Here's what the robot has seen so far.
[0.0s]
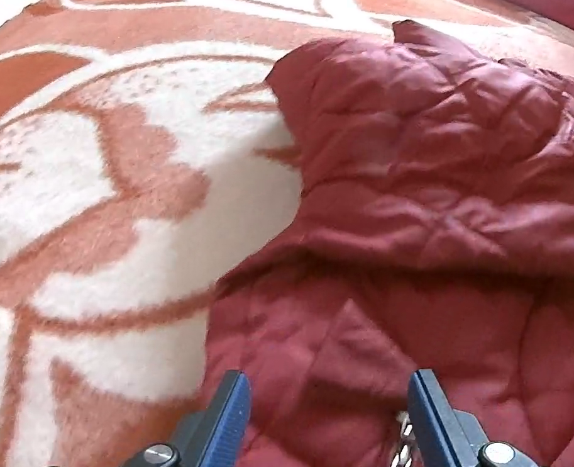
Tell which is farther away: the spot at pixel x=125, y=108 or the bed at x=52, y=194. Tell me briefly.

It's the spot at pixel x=125, y=108.

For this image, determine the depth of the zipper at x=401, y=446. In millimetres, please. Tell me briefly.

I'd say 133 mm.

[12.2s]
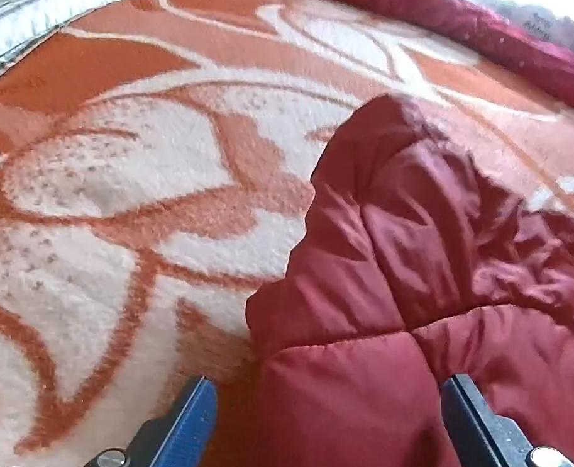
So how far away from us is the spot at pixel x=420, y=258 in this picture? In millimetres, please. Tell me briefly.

The depth is 168 mm.

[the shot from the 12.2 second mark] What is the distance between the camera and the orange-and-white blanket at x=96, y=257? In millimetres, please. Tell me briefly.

243 mm.

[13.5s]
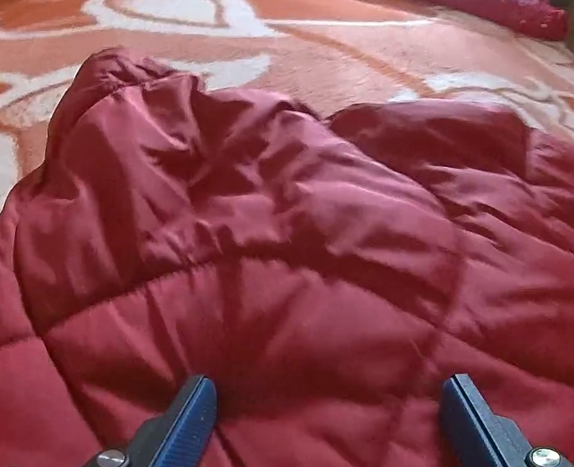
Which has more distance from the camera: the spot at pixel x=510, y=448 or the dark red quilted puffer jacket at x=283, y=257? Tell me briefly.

the dark red quilted puffer jacket at x=283, y=257

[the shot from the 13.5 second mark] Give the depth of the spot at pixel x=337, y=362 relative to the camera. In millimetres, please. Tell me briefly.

Close to 113 mm.

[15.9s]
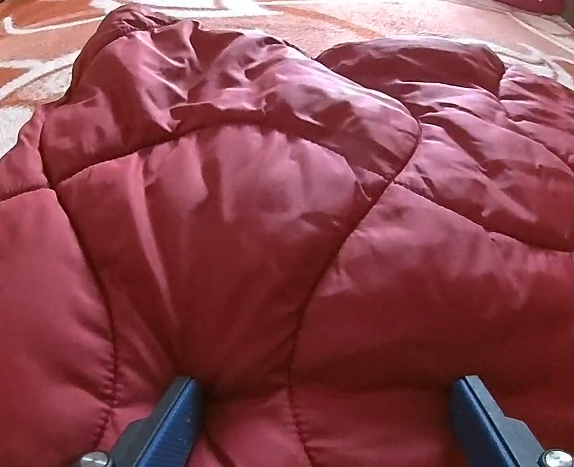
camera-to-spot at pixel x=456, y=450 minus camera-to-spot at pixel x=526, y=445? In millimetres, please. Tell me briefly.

Looks like 26 mm.

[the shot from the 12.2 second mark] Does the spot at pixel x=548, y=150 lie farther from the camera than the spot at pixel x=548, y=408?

Yes

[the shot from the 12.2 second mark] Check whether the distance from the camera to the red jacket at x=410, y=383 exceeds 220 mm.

No

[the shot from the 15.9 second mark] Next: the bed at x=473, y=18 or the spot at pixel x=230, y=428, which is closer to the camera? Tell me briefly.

It looks like the spot at pixel x=230, y=428 is nearer.

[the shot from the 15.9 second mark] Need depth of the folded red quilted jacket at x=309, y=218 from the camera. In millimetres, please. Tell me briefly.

126 mm, roughly.

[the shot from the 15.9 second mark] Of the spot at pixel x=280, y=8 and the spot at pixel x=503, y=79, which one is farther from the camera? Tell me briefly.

The spot at pixel x=280, y=8 is the farther one.

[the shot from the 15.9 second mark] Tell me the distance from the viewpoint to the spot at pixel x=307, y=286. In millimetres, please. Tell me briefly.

Roughly 114 mm.

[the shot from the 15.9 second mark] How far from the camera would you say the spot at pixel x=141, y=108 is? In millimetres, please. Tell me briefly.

That's 168 mm.

